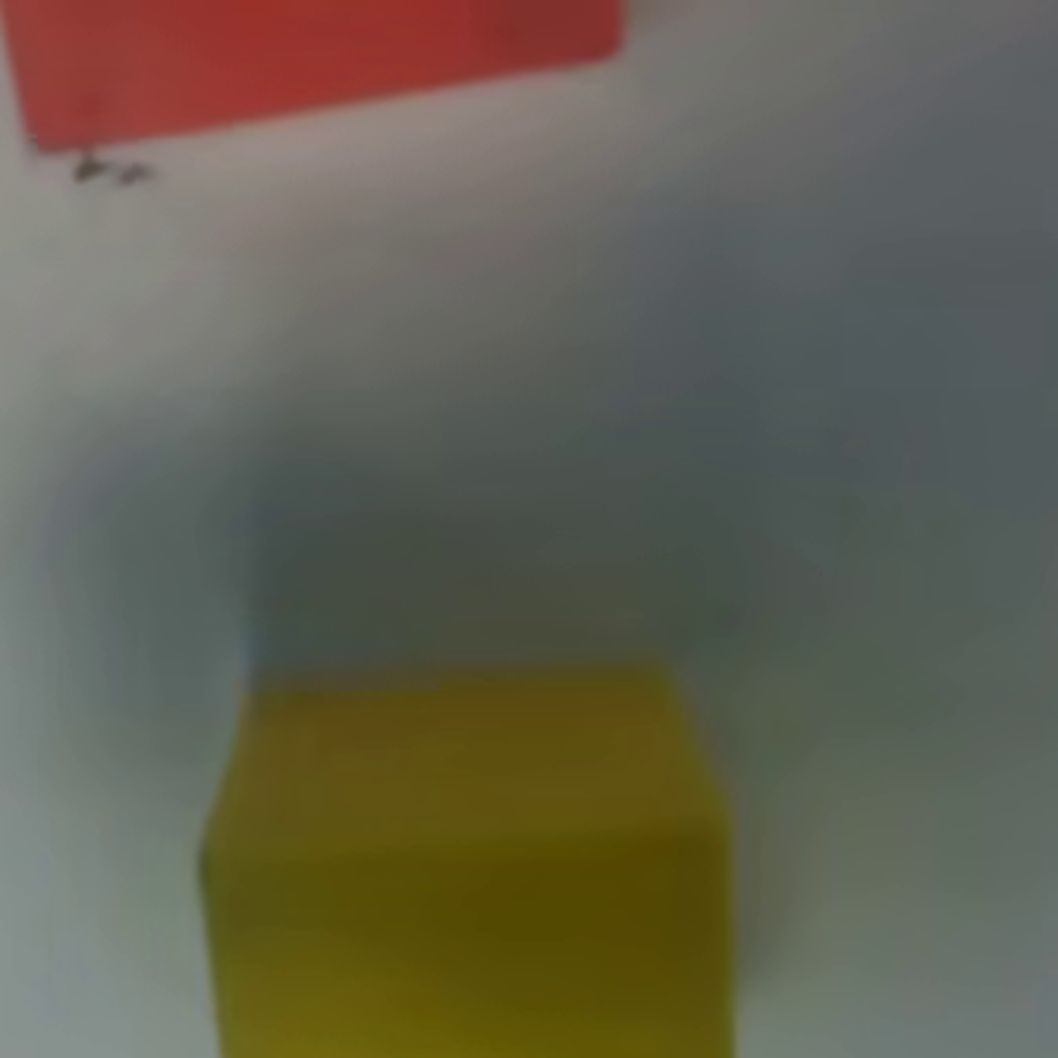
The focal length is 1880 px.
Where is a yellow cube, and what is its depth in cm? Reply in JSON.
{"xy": [478, 981], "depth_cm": 15.1}
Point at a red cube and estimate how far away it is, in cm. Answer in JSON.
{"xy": [299, 51], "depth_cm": 13.0}
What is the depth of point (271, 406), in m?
0.174
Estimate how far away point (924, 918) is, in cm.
18.8
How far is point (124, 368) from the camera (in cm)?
17.3
